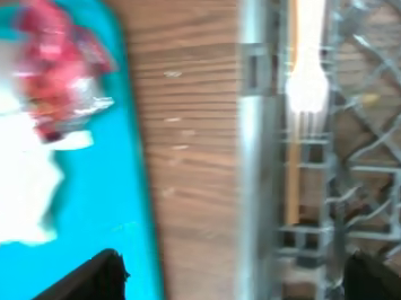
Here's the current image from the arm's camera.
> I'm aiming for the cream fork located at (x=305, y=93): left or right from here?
right
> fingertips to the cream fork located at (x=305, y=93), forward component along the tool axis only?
approximately 0.175 meters
